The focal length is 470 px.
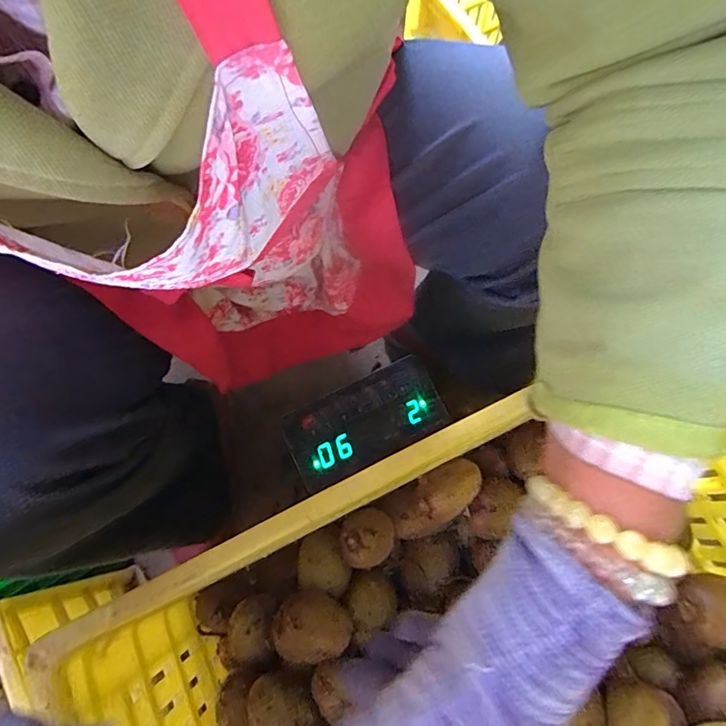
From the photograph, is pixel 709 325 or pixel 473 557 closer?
pixel 709 325

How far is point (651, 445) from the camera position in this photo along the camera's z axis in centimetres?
16.7

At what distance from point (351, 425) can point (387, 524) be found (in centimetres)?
16.6

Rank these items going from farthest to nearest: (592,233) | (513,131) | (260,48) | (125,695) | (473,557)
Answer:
(473,557)
(125,695)
(513,131)
(592,233)
(260,48)

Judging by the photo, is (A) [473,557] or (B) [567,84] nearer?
(B) [567,84]

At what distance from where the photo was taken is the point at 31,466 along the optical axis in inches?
8.35

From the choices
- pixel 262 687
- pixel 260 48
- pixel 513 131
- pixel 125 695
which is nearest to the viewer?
pixel 260 48

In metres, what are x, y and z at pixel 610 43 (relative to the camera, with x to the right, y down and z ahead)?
(0.088, -0.113, 0.167)

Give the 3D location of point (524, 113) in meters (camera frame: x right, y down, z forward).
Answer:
(0.092, -0.143, 0.268)

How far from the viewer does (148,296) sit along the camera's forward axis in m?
0.32

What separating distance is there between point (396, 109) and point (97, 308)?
0.24 metres

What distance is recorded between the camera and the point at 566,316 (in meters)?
0.20

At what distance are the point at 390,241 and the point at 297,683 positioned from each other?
0.37 meters

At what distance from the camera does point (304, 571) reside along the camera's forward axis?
416 mm

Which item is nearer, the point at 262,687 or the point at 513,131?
the point at 513,131

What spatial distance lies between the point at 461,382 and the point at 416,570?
21.9 cm

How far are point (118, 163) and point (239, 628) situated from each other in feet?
1.22

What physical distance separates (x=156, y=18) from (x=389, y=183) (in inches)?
8.73

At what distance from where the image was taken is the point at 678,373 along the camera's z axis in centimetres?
16.3

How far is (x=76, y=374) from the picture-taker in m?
0.25

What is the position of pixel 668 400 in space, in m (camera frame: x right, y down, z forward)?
(0.107, 0.013, 0.165)

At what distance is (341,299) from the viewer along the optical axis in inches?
18.03

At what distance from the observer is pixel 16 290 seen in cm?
25.5
